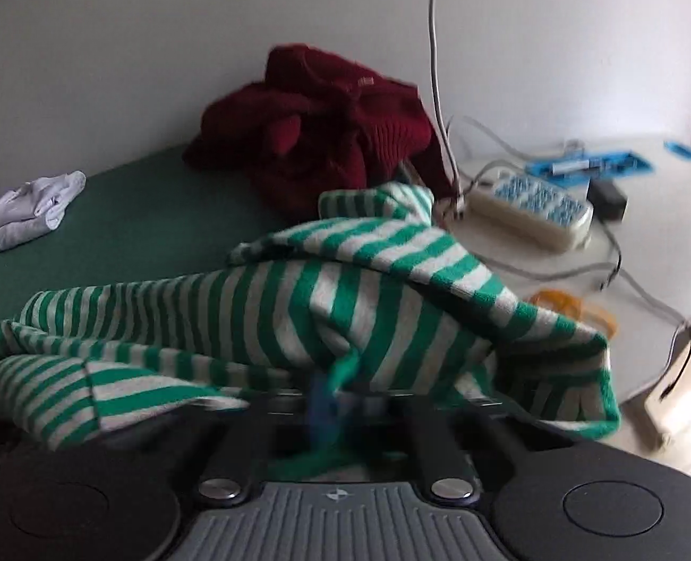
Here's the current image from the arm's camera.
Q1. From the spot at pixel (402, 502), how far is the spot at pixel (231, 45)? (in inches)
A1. Just about 20.7 inches.

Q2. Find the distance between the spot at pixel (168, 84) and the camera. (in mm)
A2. Estimated at 448 millimetres.

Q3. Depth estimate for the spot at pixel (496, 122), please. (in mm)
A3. Its depth is about 518 millimetres.

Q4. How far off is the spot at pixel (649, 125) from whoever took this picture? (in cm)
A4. I'd say 51.0 centimetres.

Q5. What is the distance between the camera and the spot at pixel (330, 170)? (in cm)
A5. Close to 32.6 centimetres.

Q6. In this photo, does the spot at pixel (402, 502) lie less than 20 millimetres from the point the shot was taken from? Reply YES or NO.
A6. NO

